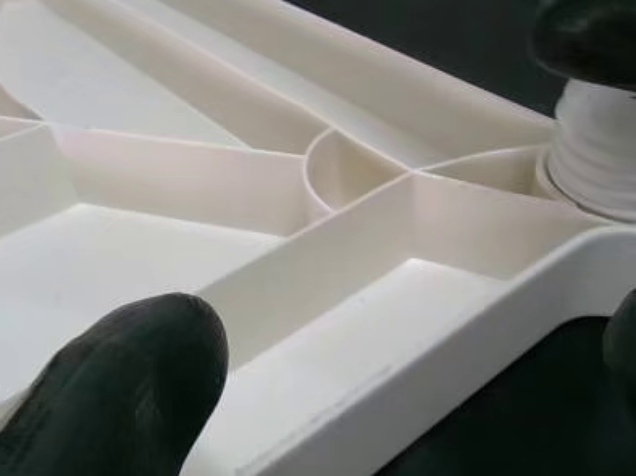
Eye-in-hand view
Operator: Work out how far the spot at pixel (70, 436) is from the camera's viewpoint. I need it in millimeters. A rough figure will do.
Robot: 49 millimeters or so.
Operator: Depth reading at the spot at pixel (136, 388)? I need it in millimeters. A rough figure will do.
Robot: That's 58 millimeters.
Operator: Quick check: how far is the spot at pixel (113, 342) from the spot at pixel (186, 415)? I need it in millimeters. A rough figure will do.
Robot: Roughly 14 millimeters.
